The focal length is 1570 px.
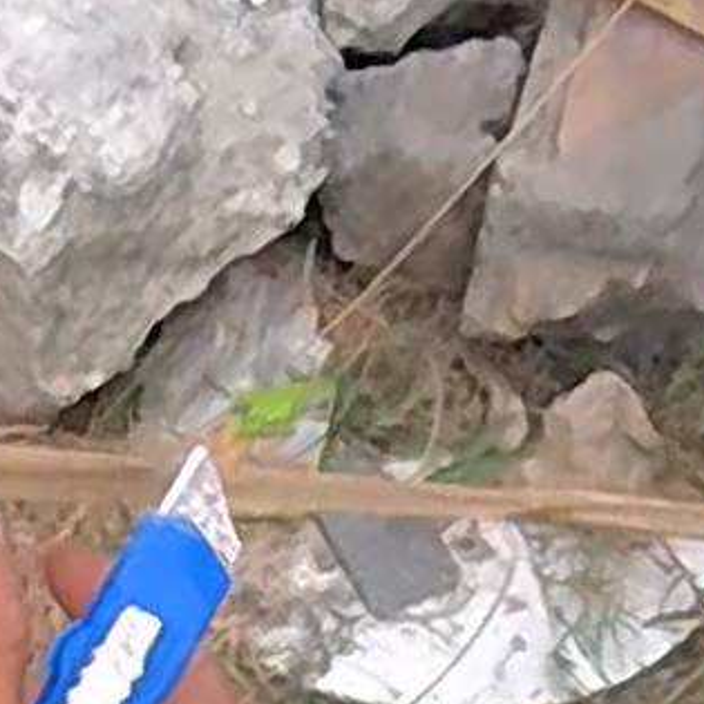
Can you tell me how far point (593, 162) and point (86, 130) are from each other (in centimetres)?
29.6

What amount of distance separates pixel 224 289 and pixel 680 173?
28.9cm

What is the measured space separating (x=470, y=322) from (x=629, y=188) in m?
0.119

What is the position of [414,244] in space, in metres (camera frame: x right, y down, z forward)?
(0.037, -0.064, 0.963)

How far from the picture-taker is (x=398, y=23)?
1.079 meters

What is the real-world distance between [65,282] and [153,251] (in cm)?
7.1

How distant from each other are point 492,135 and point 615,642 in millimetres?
312

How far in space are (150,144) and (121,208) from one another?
0.038 m

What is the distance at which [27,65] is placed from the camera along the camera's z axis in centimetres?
86.9

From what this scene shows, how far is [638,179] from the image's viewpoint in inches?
35.93

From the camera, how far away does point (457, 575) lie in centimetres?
93.9

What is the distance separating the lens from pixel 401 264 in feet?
3.263

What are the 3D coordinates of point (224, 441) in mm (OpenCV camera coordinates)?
(-81, 57, 993)

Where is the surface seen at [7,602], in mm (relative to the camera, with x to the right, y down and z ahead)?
(-59, 43, 266)

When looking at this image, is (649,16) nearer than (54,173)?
No

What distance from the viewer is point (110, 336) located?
0.897 meters

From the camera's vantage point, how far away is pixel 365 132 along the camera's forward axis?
3.188 ft

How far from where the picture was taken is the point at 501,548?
960 millimetres

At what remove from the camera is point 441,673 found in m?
0.894
